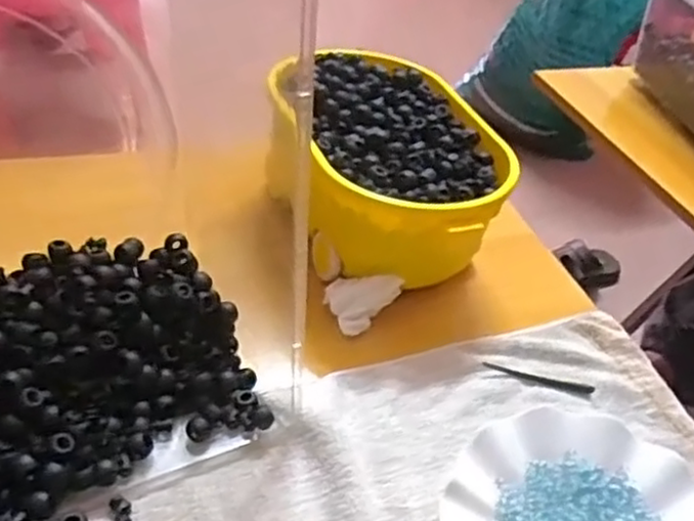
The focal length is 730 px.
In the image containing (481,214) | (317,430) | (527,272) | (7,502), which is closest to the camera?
(7,502)

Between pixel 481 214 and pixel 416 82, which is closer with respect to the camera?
pixel 481 214

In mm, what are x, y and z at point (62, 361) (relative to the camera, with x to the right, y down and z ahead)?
(-166, 59, 435)

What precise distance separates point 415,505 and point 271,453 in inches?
3.76

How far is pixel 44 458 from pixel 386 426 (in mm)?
211

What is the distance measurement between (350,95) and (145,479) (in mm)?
355

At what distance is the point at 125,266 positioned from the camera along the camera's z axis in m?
0.48

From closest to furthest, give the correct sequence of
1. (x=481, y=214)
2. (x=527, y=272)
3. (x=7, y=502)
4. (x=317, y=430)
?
(x=7, y=502)
(x=317, y=430)
(x=481, y=214)
(x=527, y=272)

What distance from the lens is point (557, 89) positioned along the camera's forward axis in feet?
3.13

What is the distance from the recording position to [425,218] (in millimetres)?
525

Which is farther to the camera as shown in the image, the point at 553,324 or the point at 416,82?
the point at 416,82

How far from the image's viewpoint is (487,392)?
525mm

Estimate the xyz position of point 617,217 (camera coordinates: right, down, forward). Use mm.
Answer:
(613, -97, 1640)

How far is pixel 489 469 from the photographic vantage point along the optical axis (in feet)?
1.52

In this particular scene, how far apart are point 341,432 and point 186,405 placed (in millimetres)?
99

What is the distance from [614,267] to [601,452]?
3.336ft

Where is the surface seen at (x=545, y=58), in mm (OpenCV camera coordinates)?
(442, -450, 1633)

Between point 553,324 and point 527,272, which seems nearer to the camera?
point 553,324

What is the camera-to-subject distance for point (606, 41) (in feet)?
5.13

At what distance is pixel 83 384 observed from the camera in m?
0.44

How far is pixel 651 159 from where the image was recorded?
2.926 ft

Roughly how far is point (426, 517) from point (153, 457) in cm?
17.0

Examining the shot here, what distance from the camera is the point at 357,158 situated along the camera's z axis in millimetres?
569
